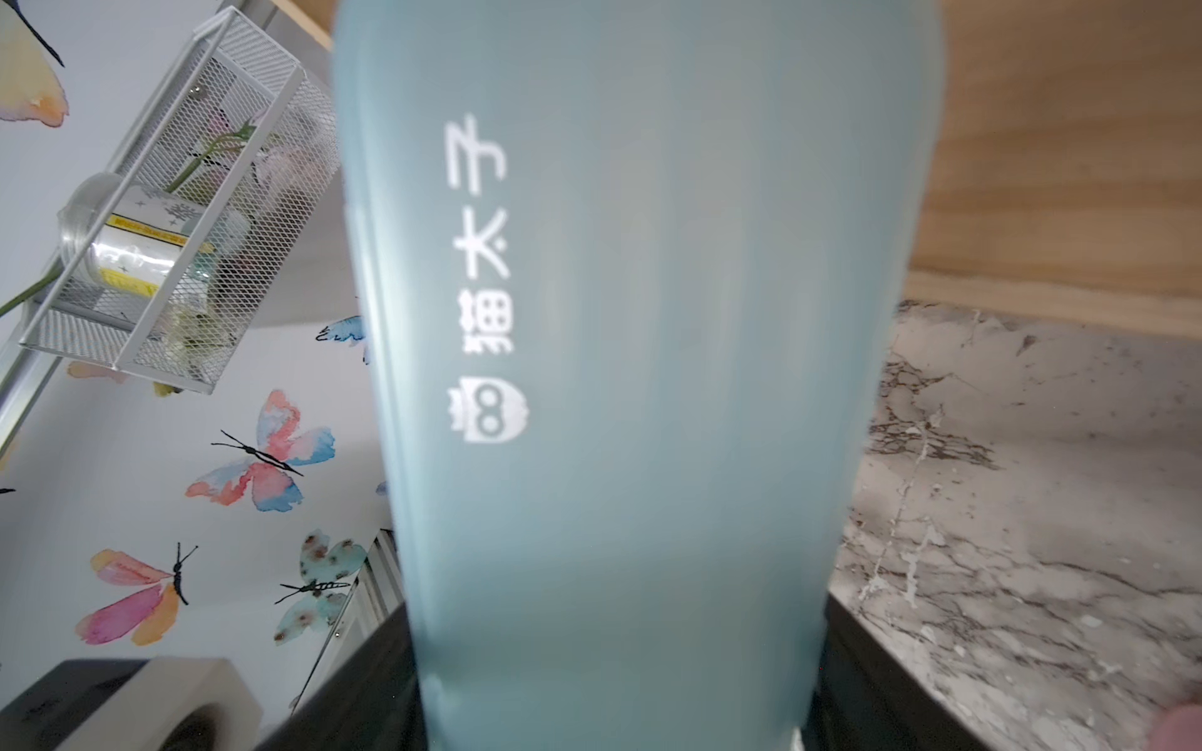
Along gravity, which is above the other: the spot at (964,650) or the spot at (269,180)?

spot at (269,180)

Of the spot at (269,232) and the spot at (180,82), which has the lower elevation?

spot at (269,232)

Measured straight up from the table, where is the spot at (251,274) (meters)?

0.290

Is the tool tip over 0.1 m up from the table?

yes

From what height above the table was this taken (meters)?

0.321

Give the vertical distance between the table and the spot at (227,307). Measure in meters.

0.292

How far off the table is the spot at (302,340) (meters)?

0.202

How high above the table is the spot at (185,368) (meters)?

0.296

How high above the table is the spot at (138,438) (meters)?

0.291

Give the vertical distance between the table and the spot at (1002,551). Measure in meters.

0.000

